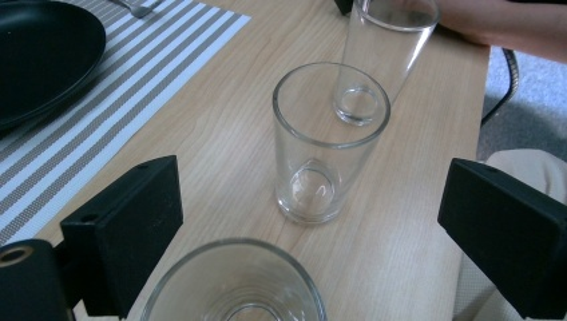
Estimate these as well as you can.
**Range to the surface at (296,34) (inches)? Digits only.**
14.5

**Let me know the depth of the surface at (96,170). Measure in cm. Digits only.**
25.4

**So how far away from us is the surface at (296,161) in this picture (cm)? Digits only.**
16.3

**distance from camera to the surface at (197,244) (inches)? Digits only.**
8.7

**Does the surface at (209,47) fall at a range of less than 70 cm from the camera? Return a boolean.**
true

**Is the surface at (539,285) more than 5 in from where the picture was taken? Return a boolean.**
false

